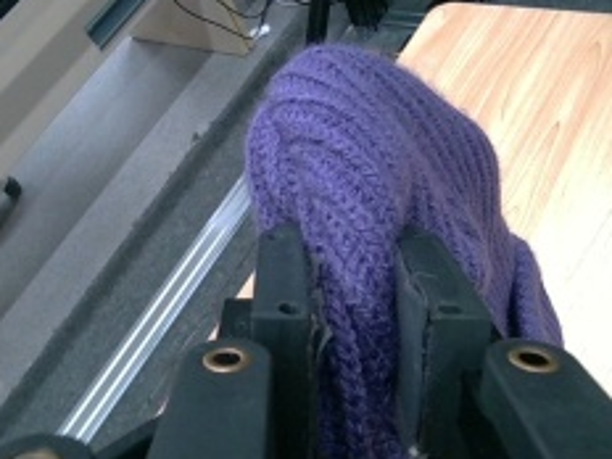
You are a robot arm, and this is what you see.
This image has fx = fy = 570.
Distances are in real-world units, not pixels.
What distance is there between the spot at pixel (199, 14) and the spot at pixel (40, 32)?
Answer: Looks like 0.519 metres.
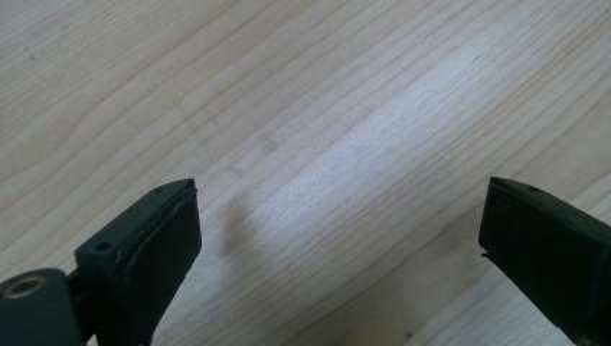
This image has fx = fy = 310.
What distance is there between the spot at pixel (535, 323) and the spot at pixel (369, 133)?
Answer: Looks like 0.090 metres.
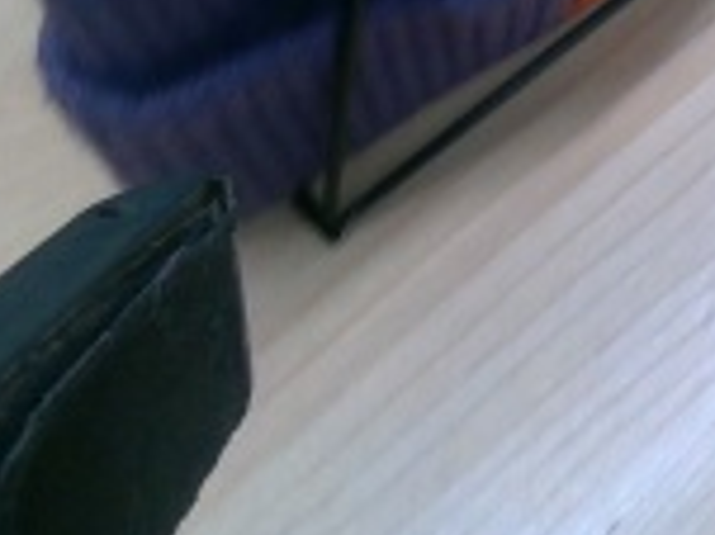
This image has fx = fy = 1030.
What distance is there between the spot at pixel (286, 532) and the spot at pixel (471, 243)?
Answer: Looks like 0.072 metres.
